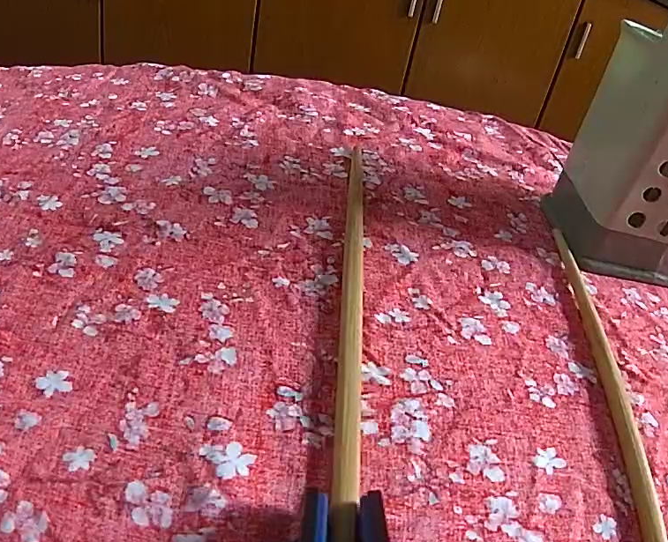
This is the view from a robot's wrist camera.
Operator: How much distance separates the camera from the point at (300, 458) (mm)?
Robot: About 134 mm from the camera.
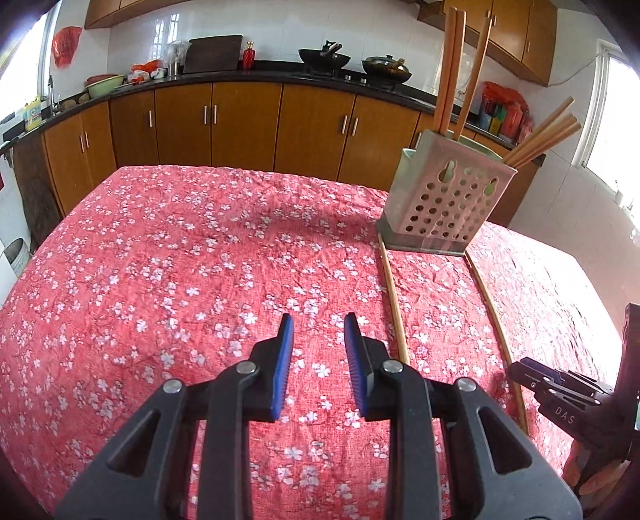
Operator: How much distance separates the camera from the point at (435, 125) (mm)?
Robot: About 177 mm from the camera.
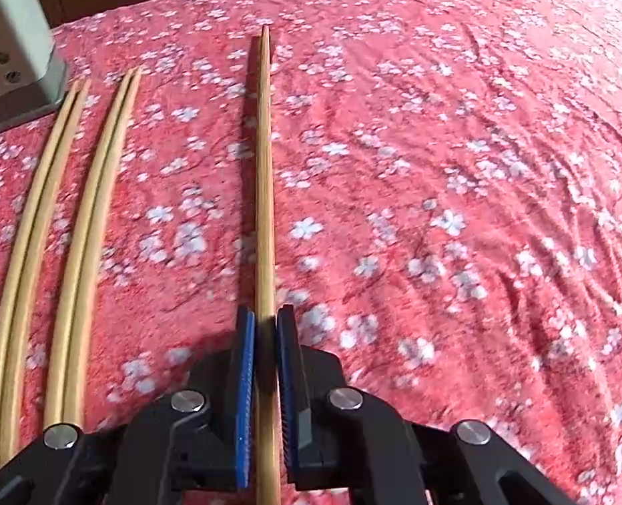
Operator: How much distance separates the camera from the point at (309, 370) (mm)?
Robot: About 95 mm from the camera.
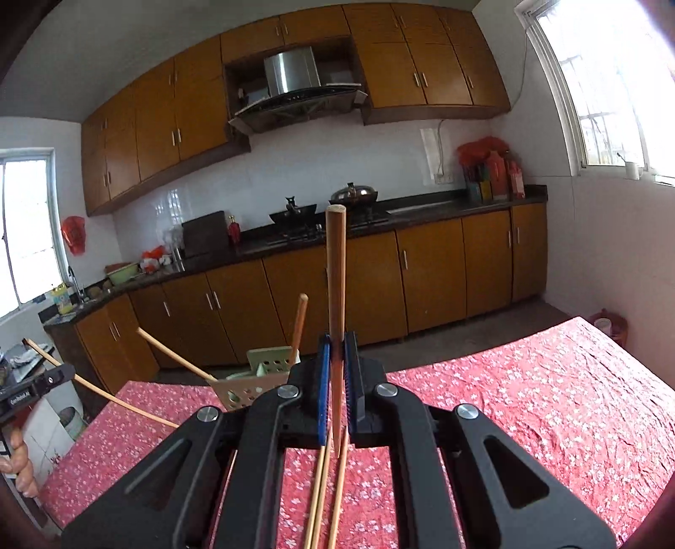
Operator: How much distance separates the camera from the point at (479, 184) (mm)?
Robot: About 1655 mm from the camera.
